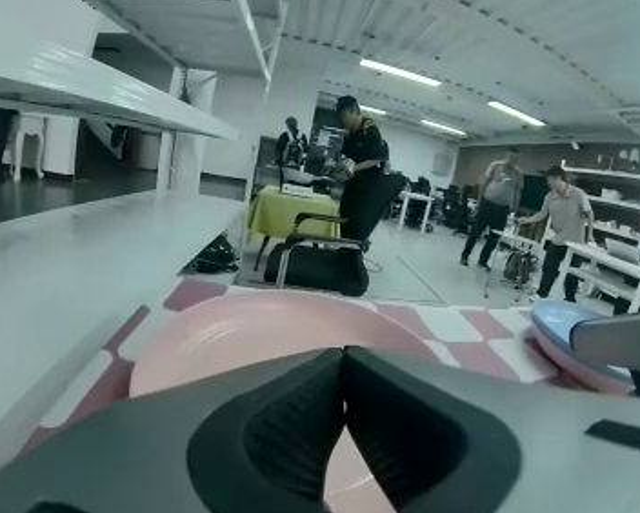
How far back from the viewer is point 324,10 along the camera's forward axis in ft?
8.234

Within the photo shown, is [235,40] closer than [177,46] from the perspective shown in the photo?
Yes

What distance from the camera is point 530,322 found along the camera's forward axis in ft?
1.297

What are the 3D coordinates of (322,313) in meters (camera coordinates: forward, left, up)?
(0.312, -0.003, -0.066)

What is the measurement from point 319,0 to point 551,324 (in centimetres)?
364.3

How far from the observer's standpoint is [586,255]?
1.605 meters

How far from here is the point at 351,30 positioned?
113.87 inches

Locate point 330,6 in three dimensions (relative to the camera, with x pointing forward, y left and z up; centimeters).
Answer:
(242.3, -7.0, 291.1)

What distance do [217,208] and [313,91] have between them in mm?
4555

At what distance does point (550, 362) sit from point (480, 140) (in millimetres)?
6448

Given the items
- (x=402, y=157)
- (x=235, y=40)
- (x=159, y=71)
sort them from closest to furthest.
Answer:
(x=235, y=40) → (x=159, y=71) → (x=402, y=157)

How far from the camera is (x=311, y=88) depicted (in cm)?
481.8

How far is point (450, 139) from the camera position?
5.427 metres

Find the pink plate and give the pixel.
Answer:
(257, 346)

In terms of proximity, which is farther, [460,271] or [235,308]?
[460,271]

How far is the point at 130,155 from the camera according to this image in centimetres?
392.3

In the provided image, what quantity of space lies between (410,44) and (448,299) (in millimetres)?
3340

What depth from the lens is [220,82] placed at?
14.872 ft
